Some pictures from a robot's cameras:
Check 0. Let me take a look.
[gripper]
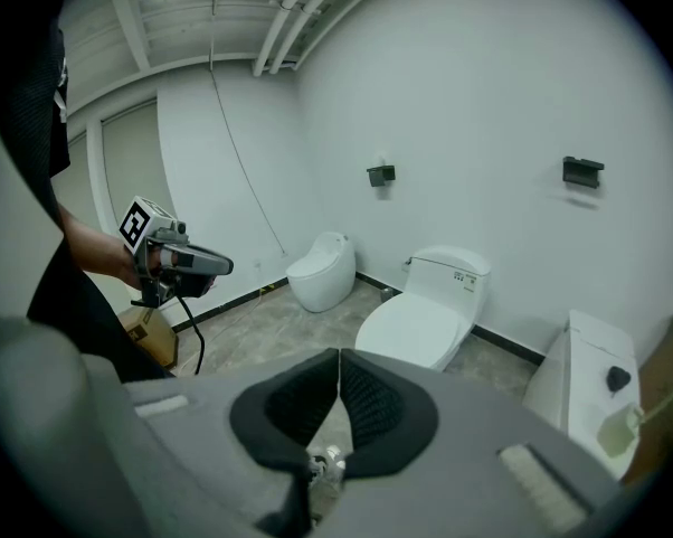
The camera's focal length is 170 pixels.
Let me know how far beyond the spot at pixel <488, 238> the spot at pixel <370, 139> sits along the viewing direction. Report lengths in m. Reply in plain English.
Just about 0.36 m.

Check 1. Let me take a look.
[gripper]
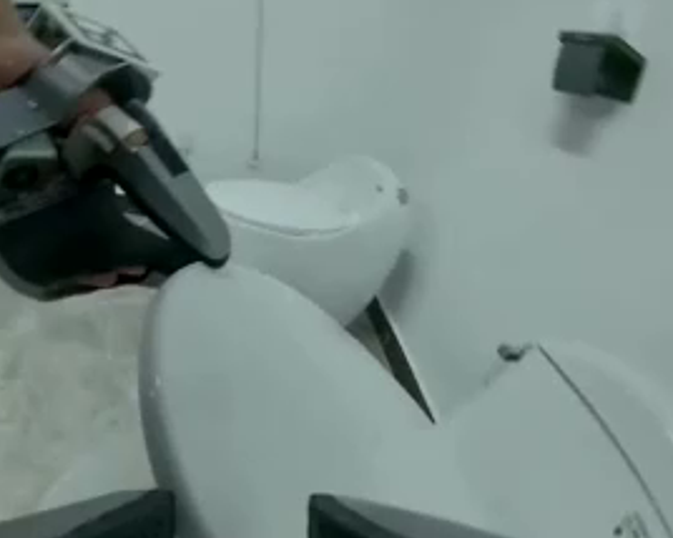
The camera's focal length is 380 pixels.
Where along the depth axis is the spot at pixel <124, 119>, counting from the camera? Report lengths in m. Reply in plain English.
It's 0.18 m away.

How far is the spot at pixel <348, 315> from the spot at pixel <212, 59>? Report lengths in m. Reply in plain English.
1.27 m or so.

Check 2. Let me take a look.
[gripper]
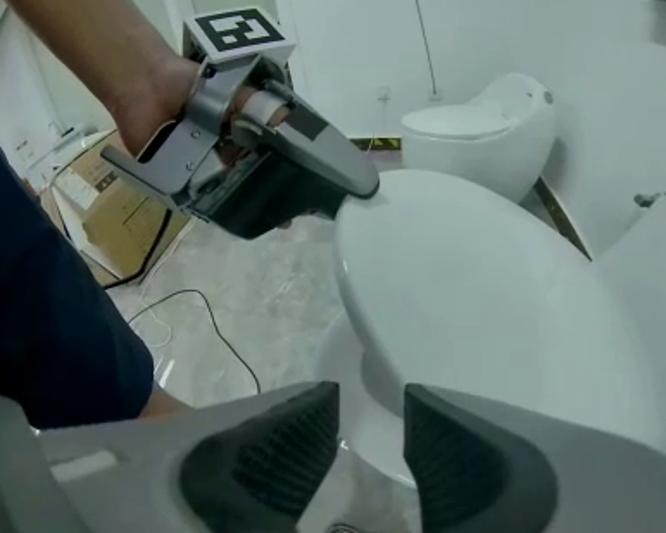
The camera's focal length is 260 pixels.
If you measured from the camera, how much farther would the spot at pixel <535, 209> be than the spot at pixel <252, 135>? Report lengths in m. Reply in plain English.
The spot at pixel <535, 209> is farther by 0.90 m.

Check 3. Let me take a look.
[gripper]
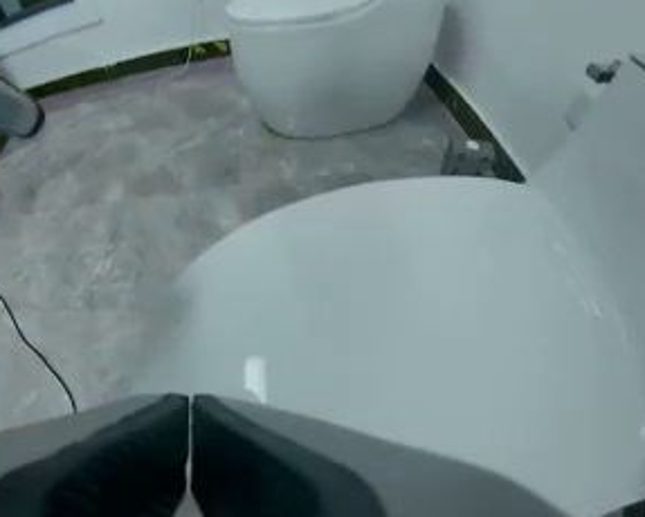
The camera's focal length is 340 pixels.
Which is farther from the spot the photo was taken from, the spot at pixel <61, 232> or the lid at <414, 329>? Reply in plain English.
the spot at pixel <61, 232>

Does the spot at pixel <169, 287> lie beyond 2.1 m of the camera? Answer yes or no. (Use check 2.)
no

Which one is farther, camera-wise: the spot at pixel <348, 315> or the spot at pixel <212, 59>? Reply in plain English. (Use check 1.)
The spot at pixel <212, 59> is further away.

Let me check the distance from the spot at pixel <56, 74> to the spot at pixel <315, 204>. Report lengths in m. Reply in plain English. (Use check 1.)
I get 1.10 m.

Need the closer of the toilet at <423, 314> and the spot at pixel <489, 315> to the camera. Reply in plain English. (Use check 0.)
The toilet at <423, 314> is nearer.

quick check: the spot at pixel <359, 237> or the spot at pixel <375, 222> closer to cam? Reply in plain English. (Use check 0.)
It's the spot at pixel <375, 222>.

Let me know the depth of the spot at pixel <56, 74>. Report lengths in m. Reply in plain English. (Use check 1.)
Maybe 0.14 m.

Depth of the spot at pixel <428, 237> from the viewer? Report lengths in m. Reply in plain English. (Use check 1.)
1.40 m from the camera.

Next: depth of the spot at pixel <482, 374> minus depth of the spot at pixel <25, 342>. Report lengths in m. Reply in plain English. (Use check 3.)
Something like -0.39 m.

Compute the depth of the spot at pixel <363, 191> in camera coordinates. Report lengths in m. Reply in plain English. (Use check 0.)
About 1.38 m.

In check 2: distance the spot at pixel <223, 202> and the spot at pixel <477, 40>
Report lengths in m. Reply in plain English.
Around 1.80 m.

